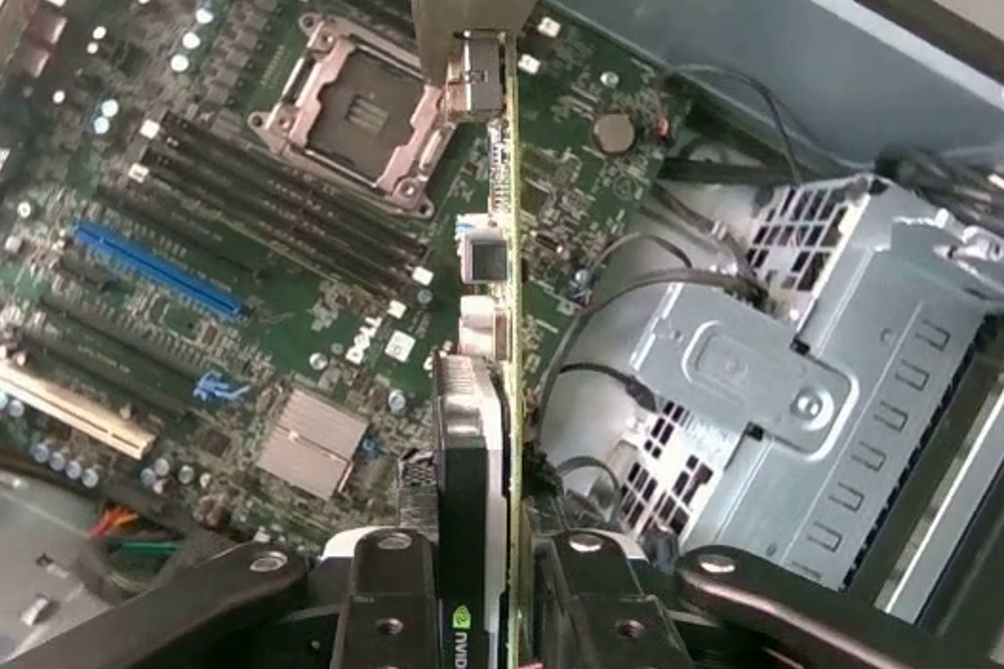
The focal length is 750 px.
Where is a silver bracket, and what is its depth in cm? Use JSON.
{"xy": [711, 355], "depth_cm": 30.4}
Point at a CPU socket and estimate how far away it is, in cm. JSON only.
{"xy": [359, 119], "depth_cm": 37.2}
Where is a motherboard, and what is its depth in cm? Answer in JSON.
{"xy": [202, 317], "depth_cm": 37.7}
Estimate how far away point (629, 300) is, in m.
0.389
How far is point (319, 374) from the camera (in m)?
0.379
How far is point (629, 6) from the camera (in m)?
0.330
